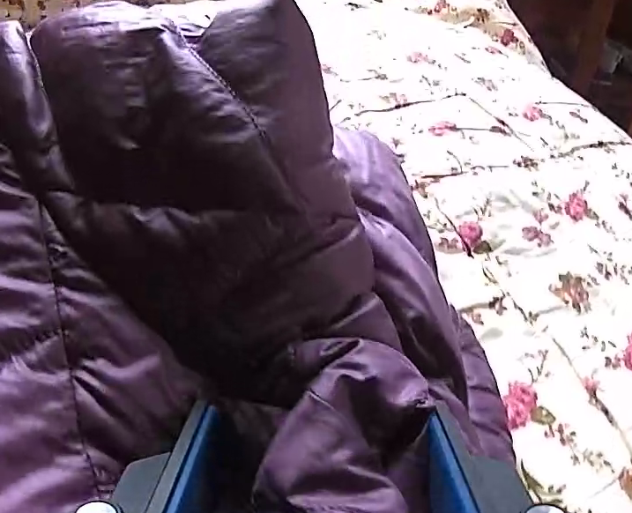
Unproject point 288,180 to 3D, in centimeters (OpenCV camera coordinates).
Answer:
(-0.7, -1.9, 13.1)

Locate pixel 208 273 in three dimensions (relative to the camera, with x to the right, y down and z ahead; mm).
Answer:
(-26, 4, 127)

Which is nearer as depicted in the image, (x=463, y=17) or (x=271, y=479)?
(x=271, y=479)

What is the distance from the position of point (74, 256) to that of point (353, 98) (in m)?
0.320

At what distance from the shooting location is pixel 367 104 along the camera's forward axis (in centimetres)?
40.7

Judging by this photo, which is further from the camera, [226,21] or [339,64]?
[339,64]

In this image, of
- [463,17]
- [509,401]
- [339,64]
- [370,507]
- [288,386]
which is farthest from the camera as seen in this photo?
[463,17]

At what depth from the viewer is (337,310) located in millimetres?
130

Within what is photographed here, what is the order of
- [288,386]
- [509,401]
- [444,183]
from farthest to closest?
[444,183] > [509,401] > [288,386]

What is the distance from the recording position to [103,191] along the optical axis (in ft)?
0.434

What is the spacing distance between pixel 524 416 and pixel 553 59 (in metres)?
1.521

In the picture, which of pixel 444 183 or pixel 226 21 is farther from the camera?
pixel 444 183

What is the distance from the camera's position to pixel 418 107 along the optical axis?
16.17 inches

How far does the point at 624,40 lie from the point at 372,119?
1540 millimetres

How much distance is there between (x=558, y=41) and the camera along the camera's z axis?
1426 millimetres

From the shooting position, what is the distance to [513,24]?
0.749m

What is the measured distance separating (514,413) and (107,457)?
17.9 cm

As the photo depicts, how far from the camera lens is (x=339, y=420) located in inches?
4.30

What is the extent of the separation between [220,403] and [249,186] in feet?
0.172

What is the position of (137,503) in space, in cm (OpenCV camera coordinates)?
(-3.1, 4.3, 8.3)

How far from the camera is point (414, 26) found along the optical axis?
0.526 m

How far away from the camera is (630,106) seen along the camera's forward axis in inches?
55.14

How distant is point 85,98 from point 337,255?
0.080m
